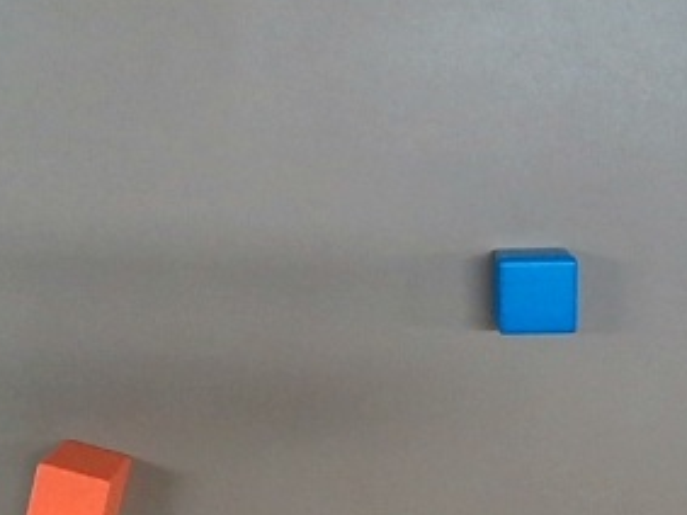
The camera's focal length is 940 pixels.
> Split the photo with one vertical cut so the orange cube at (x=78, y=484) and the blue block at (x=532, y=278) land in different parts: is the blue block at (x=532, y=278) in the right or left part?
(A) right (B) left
A
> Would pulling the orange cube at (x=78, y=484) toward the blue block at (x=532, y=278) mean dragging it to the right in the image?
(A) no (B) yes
B
